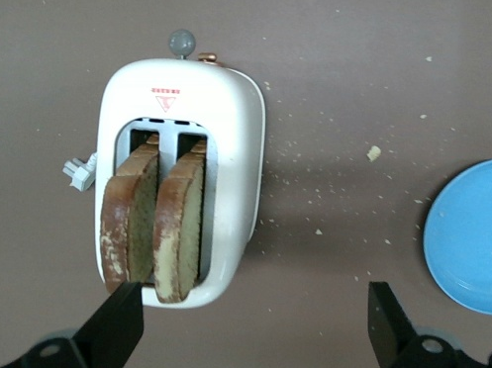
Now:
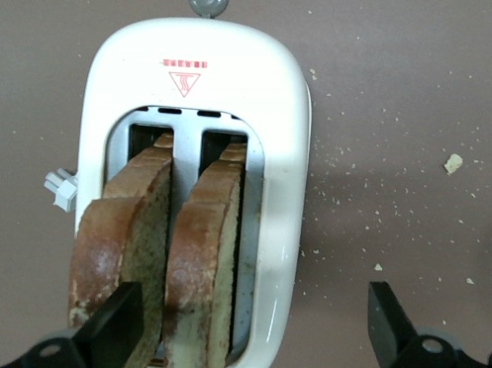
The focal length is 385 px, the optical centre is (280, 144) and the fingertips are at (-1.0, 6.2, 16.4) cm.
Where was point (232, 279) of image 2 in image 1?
[198, 229]
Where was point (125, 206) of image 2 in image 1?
[130, 180]
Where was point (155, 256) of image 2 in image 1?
[148, 214]
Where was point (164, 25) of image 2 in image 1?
[152, 65]
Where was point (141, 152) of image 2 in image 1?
[138, 147]
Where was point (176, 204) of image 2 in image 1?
[161, 180]
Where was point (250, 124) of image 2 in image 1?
[208, 129]
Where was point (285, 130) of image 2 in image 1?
[231, 132]
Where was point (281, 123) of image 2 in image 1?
[228, 128]
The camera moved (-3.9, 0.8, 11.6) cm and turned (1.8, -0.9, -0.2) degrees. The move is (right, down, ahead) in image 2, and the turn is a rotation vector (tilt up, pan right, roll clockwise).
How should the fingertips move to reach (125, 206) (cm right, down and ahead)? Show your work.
In image 1: (130, 180)
Lens distortion: small
With the camera's turn undone = (130, 180) rotated by (-1.8, 0.9, 0.2) degrees = (136, 191)
Disparity in y = 191 - 206 = -15 px
Pixels from centre = 191 - 144 = 47 px
Depth = (focal length · move down - pixels from centre · move ahead) / disparity = (385 · 0.8 - 47 · 11.6) / (-15) = (308 - 545.2) / (-15) = -237.2 / (-15) = 15.8 cm
Right of the camera = (x - centre x) · depth / focal length = (125 - 280) · 15.8 / 385 = -6.4 cm
Down from the camera = (y - centre y) · depth / focal length = (206 - 144) · 15.8 / 385 = 2.5 cm
From the fingertips = (right, down, depth) - fingertips = (-6.4, 2.5, 15.8) - (-1.0, 6.2, 16.4) = (-5.4, -3.7, -0.6) cm
Between the fingers? no
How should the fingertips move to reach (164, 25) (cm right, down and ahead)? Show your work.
In image 1: (152, 65)
Lens distortion: small
With the camera's turn undone = (152, 65) rotated by (-1.8, 0.9, 0.2) degrees = (160, 77)
Disparity in y = 77 - 25 = 52 px
Pixels from centre = 77 - 144 = -67 px
Depth = (focal length · move down - pixels from centre · move ahead) / disparity = (385 · 0.8 - (-67) · 11.6) / 52 = (308 - (-777.2)) / 52 = 1085.2 / 52 = 20.9 cm
Right of the camera = (x - centre x) · depth / focal length = (164 - 280) · 20.9 / 385 = -6.3 cm
Down from the camera = (y - centre y) · depth / focal length = (25 - 144) · 20.9 / 385 = -6.5 cm
From the fingertips = (right, down, depth) - fingertips = (-6.3, -6.5, 20.9) - (-1.0, 6.2, 16.4) = (-5.3, -12.7, 4.5) cm
Between the fingers? no
